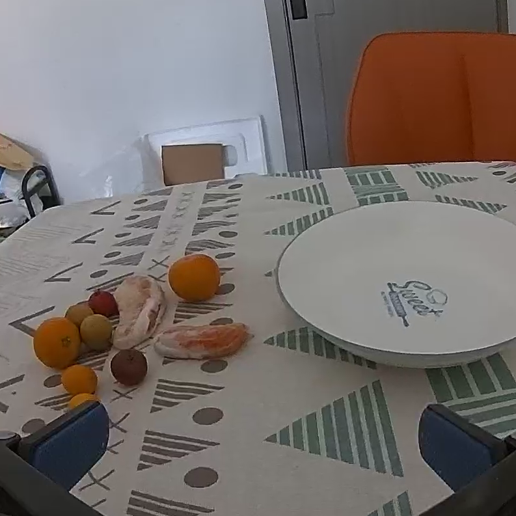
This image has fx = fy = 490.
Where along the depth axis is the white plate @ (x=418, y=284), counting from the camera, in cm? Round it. 37
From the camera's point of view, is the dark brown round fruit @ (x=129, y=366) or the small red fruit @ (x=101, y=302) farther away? small red fruit
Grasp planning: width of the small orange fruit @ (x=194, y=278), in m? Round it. 0.04
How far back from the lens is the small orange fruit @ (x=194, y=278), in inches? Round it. 15
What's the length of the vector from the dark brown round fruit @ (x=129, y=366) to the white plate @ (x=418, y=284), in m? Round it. 0.23
